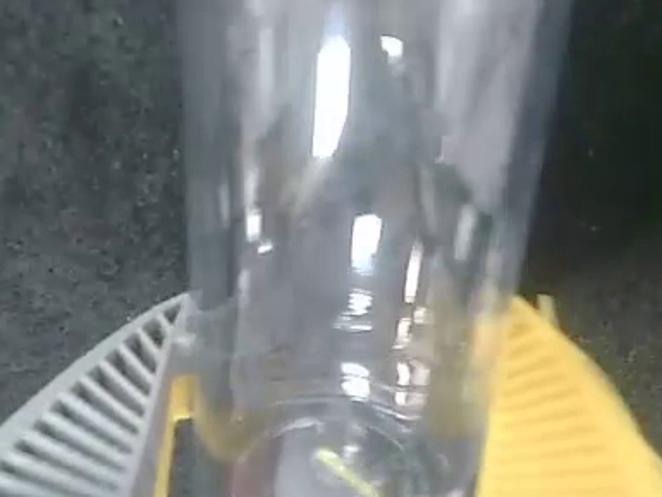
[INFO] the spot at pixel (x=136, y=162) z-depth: 11.6 centimeters
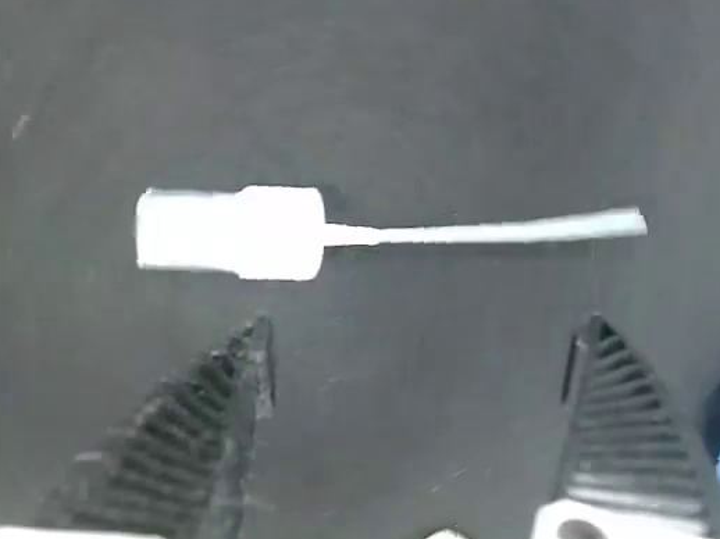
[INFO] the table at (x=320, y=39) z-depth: 14.9 centimeters
